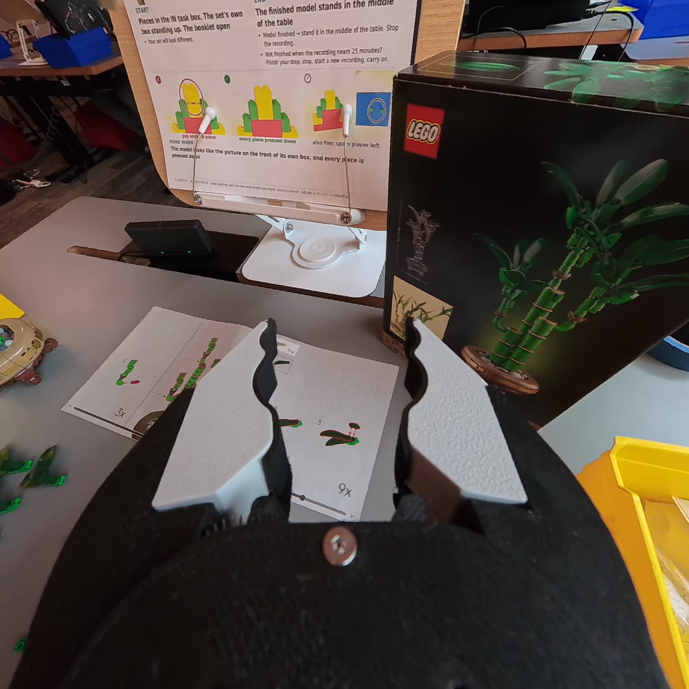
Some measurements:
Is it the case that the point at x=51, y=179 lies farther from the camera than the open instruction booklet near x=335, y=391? yes
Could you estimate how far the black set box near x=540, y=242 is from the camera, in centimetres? roughly 17.0 centimetres
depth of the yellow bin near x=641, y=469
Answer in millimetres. roughly 211 millimetres
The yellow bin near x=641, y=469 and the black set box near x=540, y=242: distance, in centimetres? roughly 18.7 centimetres
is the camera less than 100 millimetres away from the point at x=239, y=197 no
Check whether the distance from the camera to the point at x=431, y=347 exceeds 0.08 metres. yes
